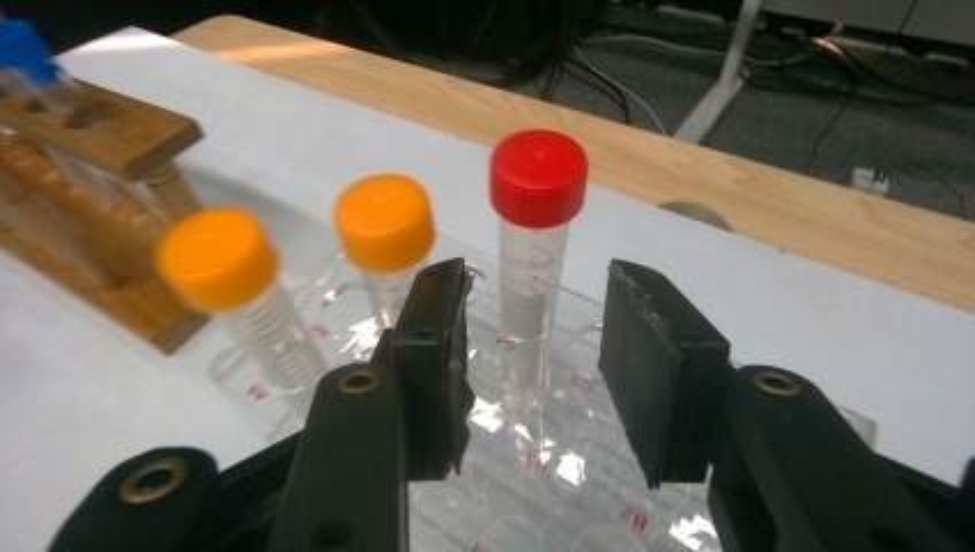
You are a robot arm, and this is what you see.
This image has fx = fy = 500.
1. If I stand where the camera is, which way do I move my hand to go from the orange-capped tube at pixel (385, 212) to the red cap at pixel (539, 164), right or left?
Right
2. Suppose a light puff of air blows the red cap at pixel (539, 164) slightly toward the camera's left. Do the red cap at pixel (539, 164) and the orange-capped tube end up closer together or further apart?
Closer together
